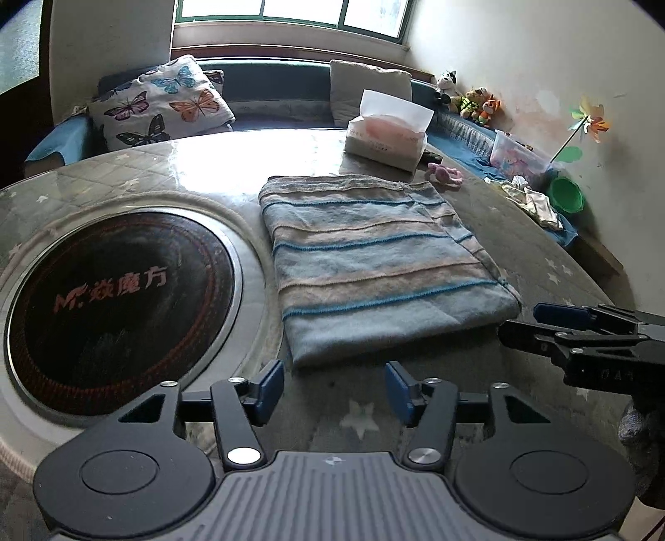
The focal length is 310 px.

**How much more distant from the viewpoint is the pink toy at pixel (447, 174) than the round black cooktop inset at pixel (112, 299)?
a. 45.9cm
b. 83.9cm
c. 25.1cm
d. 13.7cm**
c

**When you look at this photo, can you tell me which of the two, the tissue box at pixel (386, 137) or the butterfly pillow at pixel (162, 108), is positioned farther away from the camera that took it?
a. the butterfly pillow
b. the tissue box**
a

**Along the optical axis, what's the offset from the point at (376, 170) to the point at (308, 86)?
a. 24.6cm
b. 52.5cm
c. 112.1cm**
c

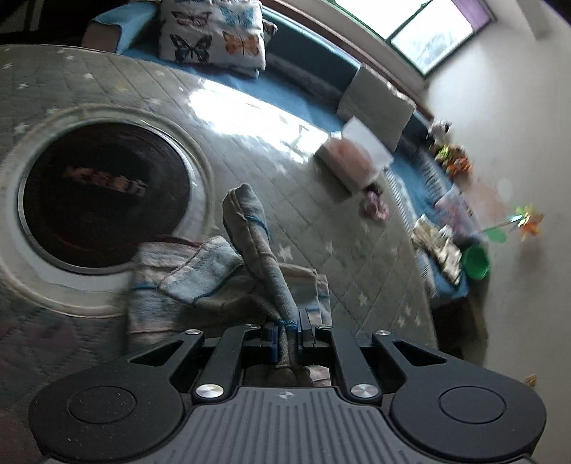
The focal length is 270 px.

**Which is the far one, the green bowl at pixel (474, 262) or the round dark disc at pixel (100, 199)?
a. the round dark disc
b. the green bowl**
b

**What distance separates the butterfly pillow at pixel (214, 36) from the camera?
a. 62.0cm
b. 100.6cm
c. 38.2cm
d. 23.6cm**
b

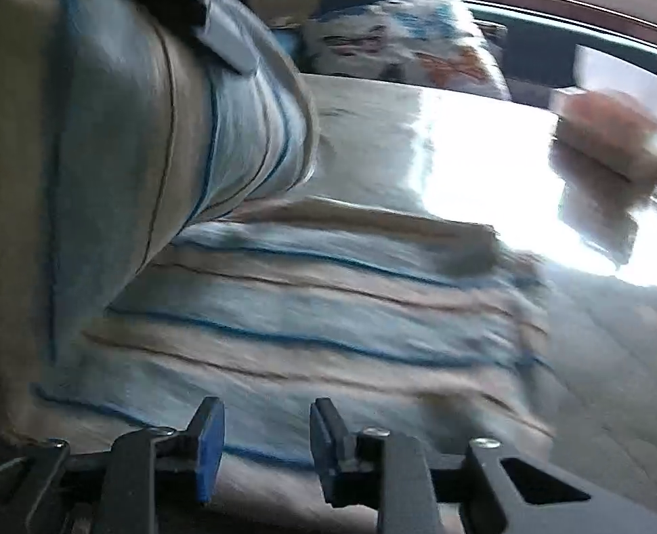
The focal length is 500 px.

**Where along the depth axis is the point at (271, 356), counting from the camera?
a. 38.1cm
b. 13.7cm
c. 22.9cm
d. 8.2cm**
c

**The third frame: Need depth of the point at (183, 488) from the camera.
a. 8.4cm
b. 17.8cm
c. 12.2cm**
a

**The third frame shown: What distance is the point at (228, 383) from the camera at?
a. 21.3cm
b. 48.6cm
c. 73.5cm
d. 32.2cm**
a

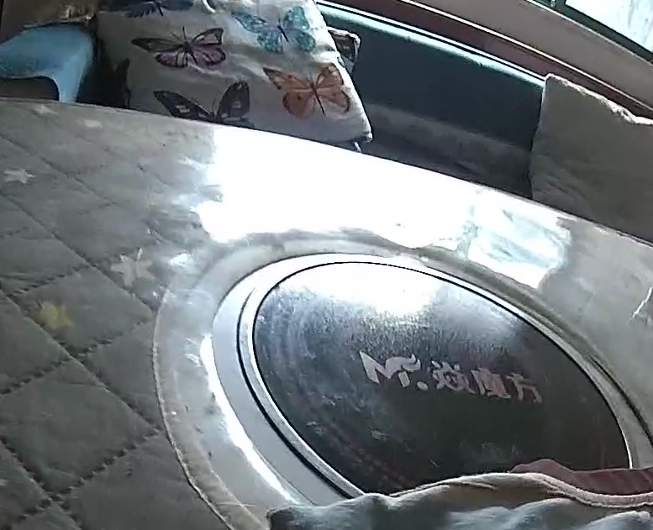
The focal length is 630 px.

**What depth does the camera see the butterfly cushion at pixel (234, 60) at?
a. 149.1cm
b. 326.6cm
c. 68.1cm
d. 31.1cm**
a

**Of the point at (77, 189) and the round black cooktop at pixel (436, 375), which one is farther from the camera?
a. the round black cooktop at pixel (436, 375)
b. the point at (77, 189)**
b

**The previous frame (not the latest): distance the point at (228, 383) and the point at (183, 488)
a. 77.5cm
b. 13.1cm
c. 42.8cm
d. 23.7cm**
b

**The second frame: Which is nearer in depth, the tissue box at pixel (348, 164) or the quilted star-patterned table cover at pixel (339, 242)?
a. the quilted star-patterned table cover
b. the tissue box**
a

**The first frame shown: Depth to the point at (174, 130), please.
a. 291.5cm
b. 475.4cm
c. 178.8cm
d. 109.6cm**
d

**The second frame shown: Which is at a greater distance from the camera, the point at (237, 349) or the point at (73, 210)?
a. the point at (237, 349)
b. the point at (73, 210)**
b

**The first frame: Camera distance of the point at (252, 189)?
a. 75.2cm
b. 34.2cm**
b

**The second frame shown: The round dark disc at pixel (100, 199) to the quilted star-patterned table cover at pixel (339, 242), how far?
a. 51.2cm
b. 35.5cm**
b

